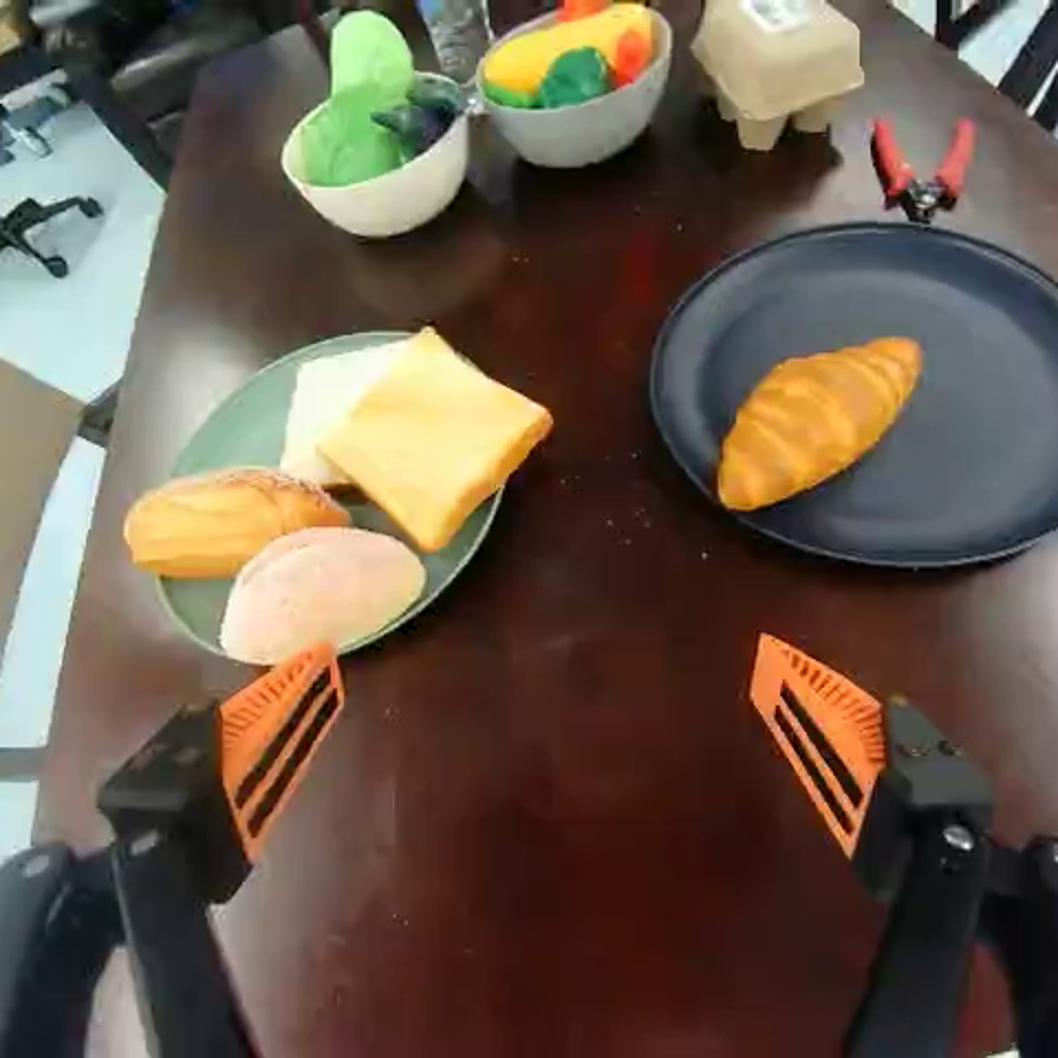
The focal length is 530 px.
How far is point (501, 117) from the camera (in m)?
0.42
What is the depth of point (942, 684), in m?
0.25
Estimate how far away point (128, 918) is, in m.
0.09
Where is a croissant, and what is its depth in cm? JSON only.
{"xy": [823, 426], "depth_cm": 26.7}
